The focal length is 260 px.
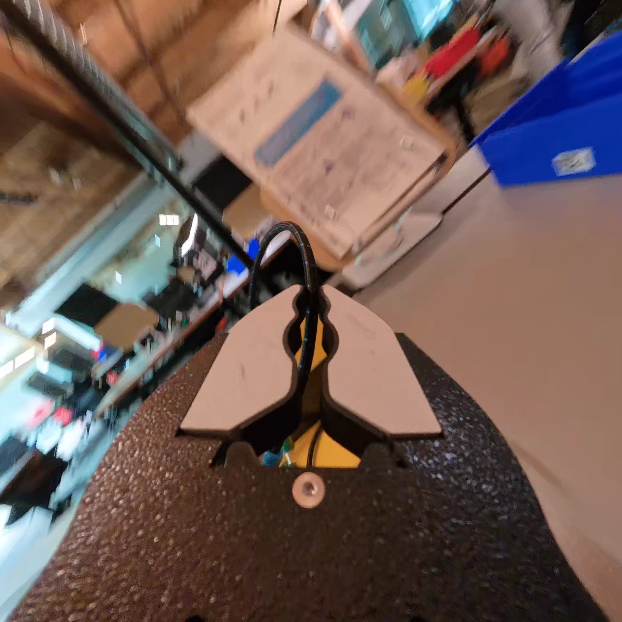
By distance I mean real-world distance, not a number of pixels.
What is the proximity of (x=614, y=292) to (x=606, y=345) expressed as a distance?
0.065 meters

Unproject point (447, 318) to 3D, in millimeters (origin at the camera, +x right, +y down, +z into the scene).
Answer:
(190, 11, 362)

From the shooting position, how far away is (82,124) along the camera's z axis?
10.188 feet

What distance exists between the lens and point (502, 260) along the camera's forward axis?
372mm

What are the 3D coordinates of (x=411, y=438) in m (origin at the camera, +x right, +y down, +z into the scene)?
(0.024, 0.030, 0.062)

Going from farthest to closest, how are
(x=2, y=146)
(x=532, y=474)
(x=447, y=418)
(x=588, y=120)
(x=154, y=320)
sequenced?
(x=2, y=146) → (x=154, y=320) → (x=588, y=120) → (x=532, y=474) → (x=447, y=418)

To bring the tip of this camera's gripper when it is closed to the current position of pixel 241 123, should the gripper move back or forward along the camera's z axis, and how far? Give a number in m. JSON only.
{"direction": "forward", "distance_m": 0.377}

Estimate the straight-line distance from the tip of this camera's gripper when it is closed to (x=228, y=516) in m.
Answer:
0.109

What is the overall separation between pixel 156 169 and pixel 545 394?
3.075 feet

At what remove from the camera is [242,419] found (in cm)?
6.5

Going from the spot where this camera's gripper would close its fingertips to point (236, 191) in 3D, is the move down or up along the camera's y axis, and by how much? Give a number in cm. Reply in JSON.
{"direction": "up", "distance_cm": 70.5}

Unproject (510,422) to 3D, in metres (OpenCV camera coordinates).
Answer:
(0.179, 0.101, 0.234)

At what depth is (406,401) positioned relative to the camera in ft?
0.230

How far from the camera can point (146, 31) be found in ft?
10.147

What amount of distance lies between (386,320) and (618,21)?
2.725ft

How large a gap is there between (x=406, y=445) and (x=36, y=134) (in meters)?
5.330

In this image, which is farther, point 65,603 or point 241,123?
point 241,123

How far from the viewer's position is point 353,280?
0.626 meters

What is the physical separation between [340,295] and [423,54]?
17.940 ft

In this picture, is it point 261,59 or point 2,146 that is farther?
point 2,146

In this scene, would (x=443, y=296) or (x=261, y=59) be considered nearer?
(x=443, y=296)

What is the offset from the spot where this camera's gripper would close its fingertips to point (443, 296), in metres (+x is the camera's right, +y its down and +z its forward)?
(0.202, -0.011, 0.256)

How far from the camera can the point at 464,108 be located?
203.3 centimetres

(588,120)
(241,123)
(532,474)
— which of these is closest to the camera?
(532,474)

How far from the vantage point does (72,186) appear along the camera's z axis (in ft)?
15.691

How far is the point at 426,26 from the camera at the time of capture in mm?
4920

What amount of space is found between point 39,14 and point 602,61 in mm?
3008
